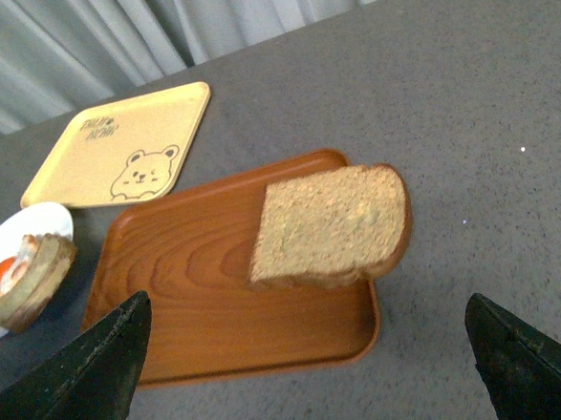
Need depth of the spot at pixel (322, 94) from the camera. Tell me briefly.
Close to 48.5cm.
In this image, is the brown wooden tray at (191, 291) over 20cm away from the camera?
Yes.
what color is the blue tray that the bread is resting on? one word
Brown
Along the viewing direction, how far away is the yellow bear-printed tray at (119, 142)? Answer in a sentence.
I'd estimate 60.4cm.
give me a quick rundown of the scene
A tray with bread on it sits on a dark gray speckled surface, with dark gripper fingers at the lower edges of the view. Behind it is a flat yellow item with a cartoon animal face, and at the left edge a white plate holds some food.
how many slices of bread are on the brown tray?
Just one
